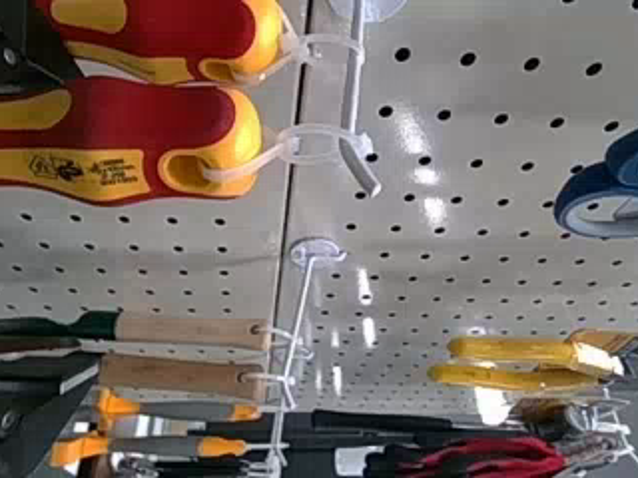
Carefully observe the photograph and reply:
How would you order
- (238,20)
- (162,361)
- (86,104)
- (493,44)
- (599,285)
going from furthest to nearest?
(599,285), (162,361), (493,44), (238,20), (86,104)

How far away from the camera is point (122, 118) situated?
0.090 meters

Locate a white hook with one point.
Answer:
(351, 110)

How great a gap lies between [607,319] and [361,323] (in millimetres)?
220

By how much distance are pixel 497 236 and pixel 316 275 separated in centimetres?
12.7

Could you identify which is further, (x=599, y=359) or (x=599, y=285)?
(x=599, y=285)

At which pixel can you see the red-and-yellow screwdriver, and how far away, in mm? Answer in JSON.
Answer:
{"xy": [98, 150], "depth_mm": 90}

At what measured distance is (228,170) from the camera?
95mm

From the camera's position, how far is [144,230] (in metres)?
0.266

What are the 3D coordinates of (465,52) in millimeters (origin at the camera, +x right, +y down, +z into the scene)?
(62, -80, 187)

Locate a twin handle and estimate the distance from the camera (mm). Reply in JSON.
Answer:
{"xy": [168, 34], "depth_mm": 115}

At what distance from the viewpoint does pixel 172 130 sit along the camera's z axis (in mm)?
91

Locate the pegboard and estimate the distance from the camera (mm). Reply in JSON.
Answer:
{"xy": [507, 200], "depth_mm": 265}

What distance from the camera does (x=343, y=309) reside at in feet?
1.194

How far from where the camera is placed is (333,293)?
343mm

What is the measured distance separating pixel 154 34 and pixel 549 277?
0.325 metres

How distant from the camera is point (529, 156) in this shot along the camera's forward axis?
238 millimetres

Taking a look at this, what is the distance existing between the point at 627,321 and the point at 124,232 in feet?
1.420

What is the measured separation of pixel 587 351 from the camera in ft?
0.839

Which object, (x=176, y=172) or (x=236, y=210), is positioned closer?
(x=176, y=172)

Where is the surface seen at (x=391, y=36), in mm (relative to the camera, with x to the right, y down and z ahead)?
(30, -83, 179)
